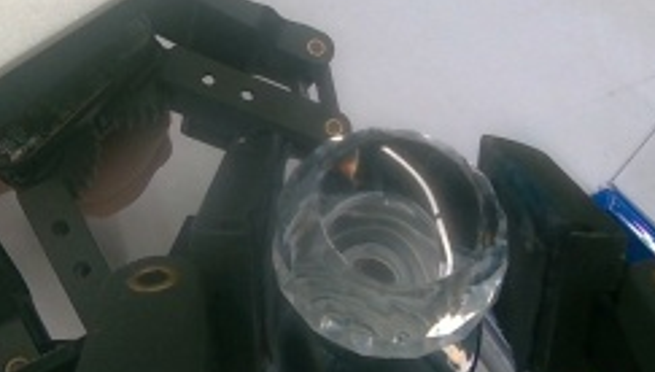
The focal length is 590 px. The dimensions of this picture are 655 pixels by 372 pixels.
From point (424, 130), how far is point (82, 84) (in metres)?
0.201

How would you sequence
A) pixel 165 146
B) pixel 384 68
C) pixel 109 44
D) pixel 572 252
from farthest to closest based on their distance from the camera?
pixel 384 68
pixel 165 146
pixel 109 44
pixel 572 252

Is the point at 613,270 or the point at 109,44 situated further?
the point at 109,44

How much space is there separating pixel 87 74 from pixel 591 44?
311mm

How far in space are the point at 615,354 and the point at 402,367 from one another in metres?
0.034

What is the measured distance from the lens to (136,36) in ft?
0.436

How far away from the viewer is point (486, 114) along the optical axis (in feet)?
1.012

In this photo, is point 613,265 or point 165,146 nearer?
point 613,265

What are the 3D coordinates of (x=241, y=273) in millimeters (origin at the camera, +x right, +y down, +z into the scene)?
(-11, 12, 79)

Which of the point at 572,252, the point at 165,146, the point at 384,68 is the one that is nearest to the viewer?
the point at 572,252

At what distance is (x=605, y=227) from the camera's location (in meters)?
0.077

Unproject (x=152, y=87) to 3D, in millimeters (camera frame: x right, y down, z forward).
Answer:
(-43, -24, 142)

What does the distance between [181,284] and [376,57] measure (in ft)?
0.933

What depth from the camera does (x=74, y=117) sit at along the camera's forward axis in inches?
5.02

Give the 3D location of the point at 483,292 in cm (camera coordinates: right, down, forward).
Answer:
(2.3, 1.6, 8.7)

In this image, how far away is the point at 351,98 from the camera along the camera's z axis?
317mm

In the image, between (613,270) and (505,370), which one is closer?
(613,270)

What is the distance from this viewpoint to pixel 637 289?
70 millimetres

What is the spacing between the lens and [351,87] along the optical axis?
323 millimetres

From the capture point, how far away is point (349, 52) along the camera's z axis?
34.3cm

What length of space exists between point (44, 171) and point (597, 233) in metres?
0.111

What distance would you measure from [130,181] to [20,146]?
0.053 meters

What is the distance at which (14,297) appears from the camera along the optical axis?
12.2 cm
